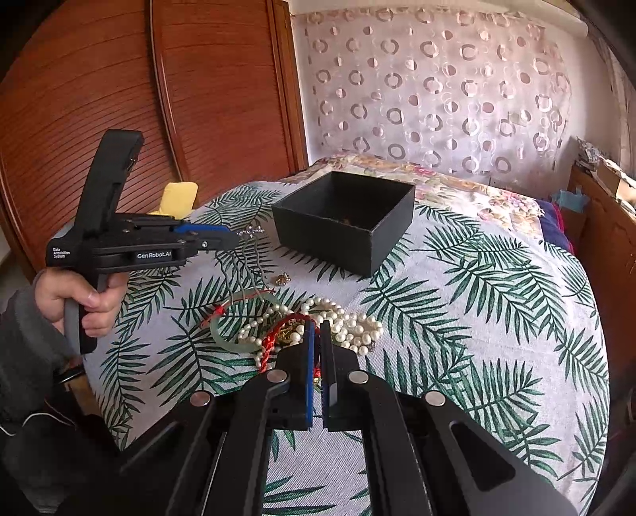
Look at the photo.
Operator: Check whether the distance from the camera to the surface at (353,281) is below 0.1 metres.
Robot: Nope.
Operator: whats closer to the camera the leaf-print cloth @ (477,318) or the wooden wardrobe @ (199,99)
Robot: The leaf-print cloth.
Operator: Of the surface at (274,129) and the surface at (130,288), which sits deeper in the scene?
Robot: The surface at (274,129).
Operator: For my depth test, please say which of the surface at (257,246) and the surface at (453,94) is the farther object.
Robot: The surface at (453,94).
Operator: Relative to the camera, is the surface at (448,79) nearer than the surface at (256,342)?
Robot: Nope.
Operator: The surface at (453,94) from the wooden wardrobe @ (199,99), distance?
Robot: Approx. 1.744 metres.
